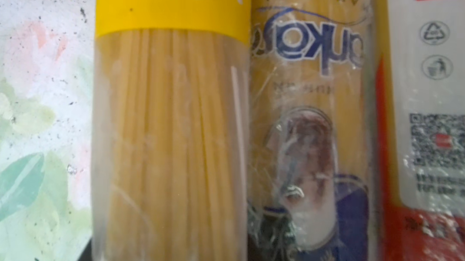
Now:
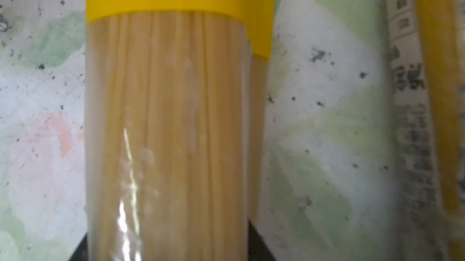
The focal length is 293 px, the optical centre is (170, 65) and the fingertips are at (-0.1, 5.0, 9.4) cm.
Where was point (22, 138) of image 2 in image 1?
[13, 36]
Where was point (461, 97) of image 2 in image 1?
out of view
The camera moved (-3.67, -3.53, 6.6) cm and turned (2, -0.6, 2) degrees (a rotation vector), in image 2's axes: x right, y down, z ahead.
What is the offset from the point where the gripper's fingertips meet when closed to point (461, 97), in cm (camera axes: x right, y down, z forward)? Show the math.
Match in image 1: out of view, so can't triangulate
Depth by eye ≈ 8.0 cm
Right of the camera = (x − centre x) × depth / focal length = (461 − 170) × 8.0 / 293 = 7.9 cm
Down from the camera = (y − centre y) × depth / focal length = (97 − 65) × 8.0 / 293 = 0.9 cm
From the fingertips = (right, down, depth) − fingertips = (7.9, 0.9, 8.0) − (-0.1, 5.0, 9.4) = (8.0, -4.1, -1.4) cm
Would the fingertips close on that exact spot? no
